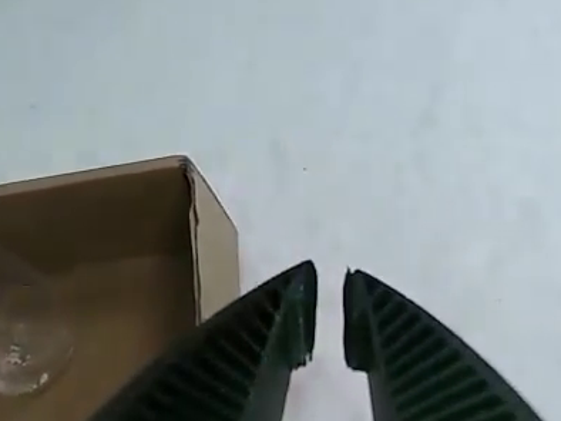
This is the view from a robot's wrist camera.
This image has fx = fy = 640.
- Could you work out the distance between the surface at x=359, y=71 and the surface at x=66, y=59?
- 133 mm
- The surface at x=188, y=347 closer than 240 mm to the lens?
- yes
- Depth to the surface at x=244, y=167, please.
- 252 mm
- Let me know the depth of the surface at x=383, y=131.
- 245 mm
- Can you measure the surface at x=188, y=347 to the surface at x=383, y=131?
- 154 mm
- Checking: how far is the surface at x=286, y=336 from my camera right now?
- 126 mm
